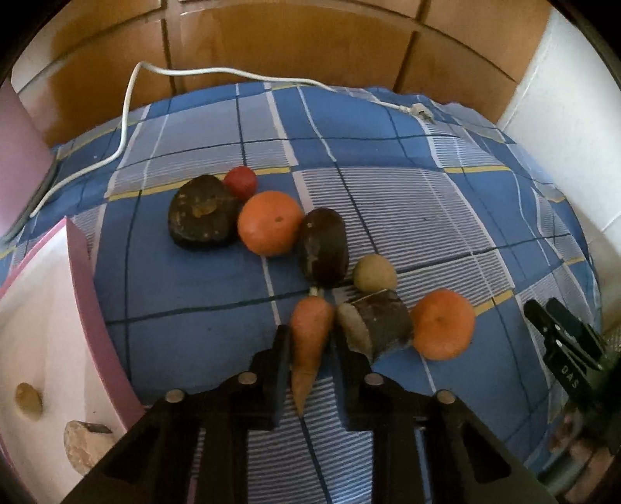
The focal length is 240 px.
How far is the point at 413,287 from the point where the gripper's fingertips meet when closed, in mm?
80

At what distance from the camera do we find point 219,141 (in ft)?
0.653

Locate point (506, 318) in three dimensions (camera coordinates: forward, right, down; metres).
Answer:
(0.151, 0.172, 0.042)

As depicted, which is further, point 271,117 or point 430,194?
point 271,117

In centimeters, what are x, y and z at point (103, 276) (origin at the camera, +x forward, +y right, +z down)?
(12.3, -14.5, 0.4)

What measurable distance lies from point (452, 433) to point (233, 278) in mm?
134

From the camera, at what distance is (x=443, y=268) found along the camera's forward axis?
6.51 inches

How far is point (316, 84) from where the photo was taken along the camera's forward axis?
263mm

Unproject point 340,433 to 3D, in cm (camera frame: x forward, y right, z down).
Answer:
(10.5, 1.7, 8.7)

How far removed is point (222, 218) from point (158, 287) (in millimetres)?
60

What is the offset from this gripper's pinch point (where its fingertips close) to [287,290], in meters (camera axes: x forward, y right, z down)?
(0.011, -0.012, -0.023)

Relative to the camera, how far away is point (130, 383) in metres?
0.097

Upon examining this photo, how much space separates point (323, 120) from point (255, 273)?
0.659ft

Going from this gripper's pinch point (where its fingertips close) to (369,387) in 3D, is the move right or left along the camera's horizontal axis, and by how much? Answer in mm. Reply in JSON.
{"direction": "right", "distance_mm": 20}

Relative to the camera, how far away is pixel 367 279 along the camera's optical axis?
0.132 meters

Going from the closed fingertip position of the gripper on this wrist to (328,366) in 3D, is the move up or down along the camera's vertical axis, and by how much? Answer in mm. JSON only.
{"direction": "down", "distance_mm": 18}

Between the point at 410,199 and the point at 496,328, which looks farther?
the point at 410,199

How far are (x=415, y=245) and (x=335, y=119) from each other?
175 mm

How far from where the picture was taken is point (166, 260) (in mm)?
137

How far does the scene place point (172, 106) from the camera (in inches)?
8.91

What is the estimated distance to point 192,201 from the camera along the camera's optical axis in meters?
0.129

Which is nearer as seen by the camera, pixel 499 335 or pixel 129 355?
pixel 129 355

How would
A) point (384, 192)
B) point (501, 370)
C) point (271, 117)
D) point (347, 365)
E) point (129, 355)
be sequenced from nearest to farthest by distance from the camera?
1. point (347, 365)
2. point (129, 355)
3. point (501, 370)
4. point (384, 192)
5. point (271, 117)

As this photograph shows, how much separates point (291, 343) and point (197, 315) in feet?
0.189

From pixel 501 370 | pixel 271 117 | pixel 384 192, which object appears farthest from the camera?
pixel 271 117

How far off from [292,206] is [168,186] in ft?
0.383

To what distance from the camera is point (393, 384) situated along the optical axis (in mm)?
71
